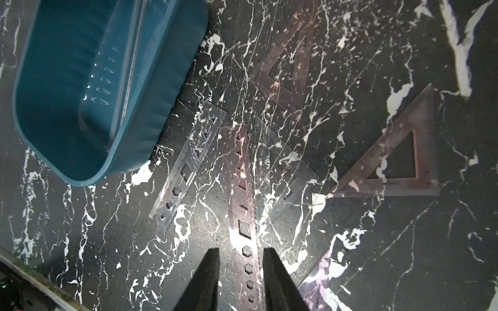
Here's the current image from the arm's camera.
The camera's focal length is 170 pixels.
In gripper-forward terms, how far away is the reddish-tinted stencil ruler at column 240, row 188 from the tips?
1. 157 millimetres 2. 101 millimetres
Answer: 2
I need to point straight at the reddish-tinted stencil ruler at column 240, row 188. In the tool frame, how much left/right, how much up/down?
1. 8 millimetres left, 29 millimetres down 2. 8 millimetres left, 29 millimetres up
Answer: 1
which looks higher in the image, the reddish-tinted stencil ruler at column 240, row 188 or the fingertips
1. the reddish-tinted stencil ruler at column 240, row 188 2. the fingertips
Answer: 1
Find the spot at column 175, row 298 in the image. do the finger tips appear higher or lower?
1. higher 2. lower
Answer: 1
